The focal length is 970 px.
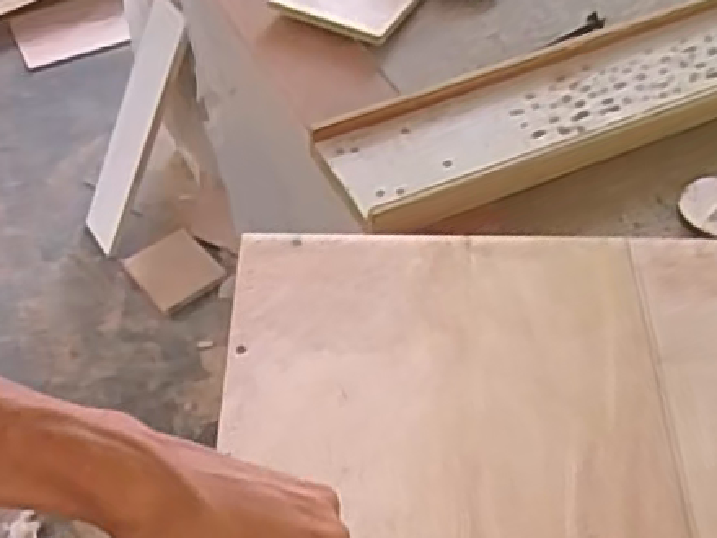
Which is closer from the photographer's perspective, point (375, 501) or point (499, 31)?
point (375, 501)

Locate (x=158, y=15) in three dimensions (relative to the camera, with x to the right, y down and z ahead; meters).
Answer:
(-0.320, -0.405, 1.558)

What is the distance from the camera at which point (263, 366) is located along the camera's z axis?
2.021 ft

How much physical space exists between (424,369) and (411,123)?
24.1cm

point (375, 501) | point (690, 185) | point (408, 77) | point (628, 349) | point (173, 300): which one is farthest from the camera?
point (173, 300)

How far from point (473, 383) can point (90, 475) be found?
296mm

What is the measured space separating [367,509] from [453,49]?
0.456 meters

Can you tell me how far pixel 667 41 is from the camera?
32.53 inches

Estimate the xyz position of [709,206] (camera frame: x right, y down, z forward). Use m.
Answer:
(0.255, -0.045, 0.732)

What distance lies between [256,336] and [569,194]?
27.2 cm

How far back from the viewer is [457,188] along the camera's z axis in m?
0.735

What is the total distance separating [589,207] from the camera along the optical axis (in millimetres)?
739

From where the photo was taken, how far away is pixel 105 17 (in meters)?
2.115

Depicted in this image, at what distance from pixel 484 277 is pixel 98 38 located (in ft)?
5.375

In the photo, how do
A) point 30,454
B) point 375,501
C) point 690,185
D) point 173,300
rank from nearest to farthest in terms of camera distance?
point 30,454 → point 375,501 → point 690,185 → point 173,300

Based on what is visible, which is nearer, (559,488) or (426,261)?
(559,488)

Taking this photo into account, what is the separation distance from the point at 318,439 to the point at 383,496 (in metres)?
0.054

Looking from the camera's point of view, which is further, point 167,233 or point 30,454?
point 167,233

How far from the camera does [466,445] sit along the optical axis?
1.877 ft

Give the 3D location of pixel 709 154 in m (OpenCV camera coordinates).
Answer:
(0.267, -0.087, 0.769)

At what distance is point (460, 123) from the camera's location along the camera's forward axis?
0.778 metres

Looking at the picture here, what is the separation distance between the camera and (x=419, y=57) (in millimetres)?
851

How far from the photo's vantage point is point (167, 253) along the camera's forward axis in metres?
1.715
